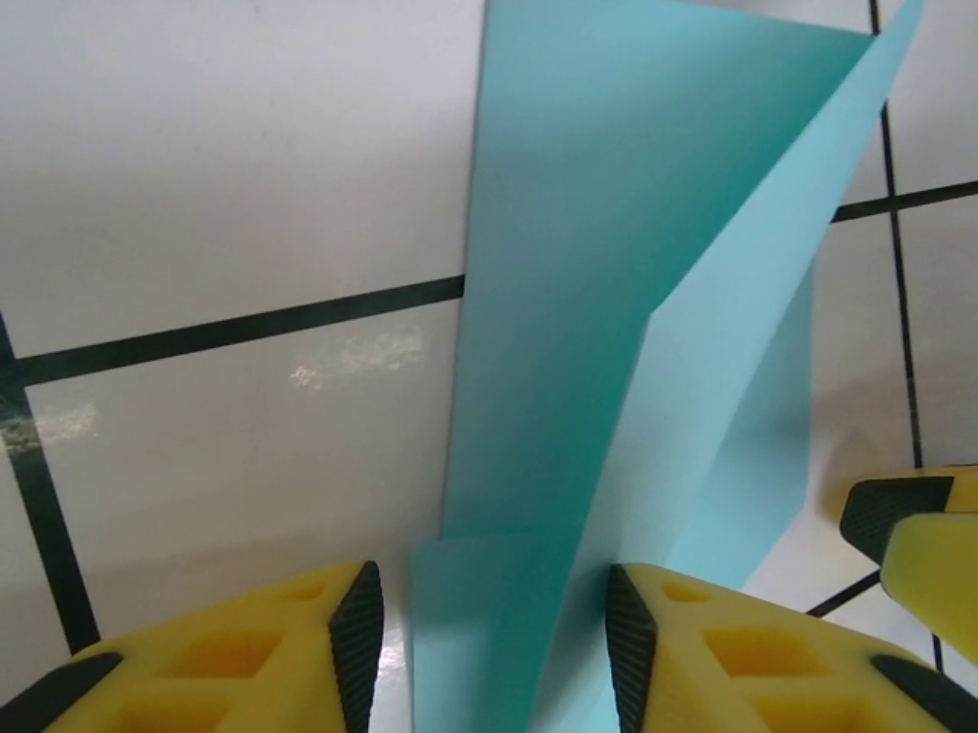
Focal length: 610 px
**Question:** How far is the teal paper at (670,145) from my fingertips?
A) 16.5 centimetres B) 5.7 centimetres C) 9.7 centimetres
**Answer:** C

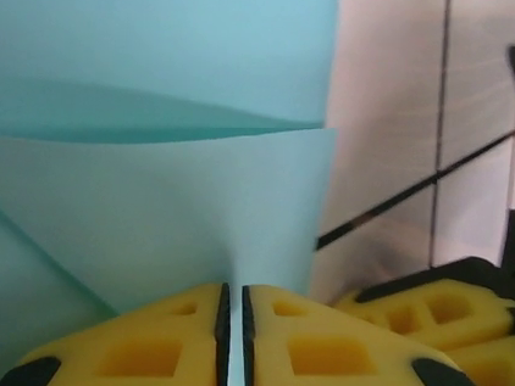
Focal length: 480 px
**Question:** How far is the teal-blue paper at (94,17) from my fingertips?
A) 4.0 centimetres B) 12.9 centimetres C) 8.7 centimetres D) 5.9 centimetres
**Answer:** D

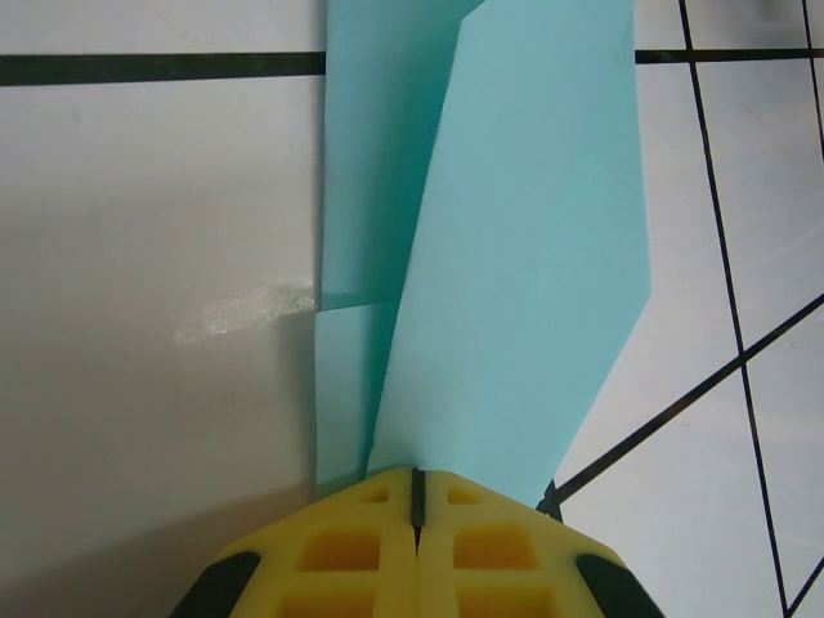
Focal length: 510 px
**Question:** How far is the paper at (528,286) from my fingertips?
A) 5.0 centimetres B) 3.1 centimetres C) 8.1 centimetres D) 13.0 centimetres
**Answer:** A

